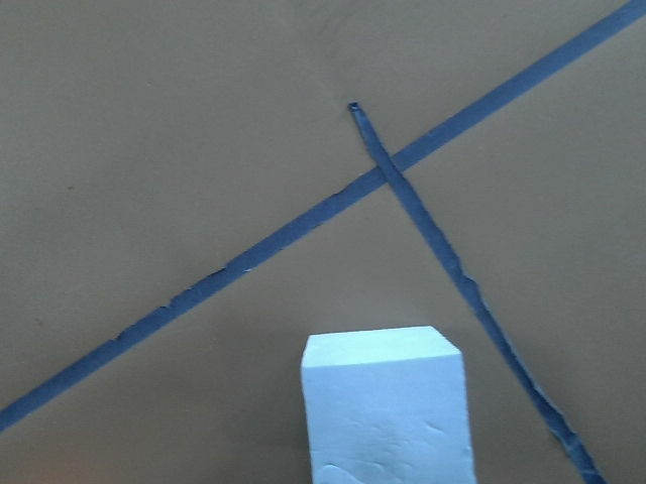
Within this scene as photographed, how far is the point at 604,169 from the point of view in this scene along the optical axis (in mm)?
233

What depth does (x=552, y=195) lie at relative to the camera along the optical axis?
0.234 metres

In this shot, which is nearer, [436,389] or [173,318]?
[436,389]

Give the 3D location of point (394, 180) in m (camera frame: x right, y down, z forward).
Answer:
(0.036, -0.032, 0.236)

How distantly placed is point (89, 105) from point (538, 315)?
0.827 ft

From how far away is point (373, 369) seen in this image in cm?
17.9

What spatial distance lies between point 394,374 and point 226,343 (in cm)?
9.8

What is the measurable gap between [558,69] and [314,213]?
0.141 m

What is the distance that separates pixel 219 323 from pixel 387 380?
9.9 cm

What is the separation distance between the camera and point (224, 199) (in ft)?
0.786

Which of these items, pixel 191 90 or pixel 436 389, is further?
pixel 191 90

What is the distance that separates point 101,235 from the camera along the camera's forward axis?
0.794 ft

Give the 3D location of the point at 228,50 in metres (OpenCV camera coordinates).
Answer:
(-0.048, -0.099, 0.240)

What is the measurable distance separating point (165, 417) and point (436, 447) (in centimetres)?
14.0

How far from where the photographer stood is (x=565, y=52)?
0.233 metres

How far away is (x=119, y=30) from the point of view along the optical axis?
241 mm

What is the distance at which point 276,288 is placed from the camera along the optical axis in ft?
0.783

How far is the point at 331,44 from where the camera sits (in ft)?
0.780

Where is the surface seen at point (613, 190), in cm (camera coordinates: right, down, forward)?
(14.4, -2.7, 23.3)

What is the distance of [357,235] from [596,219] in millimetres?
118
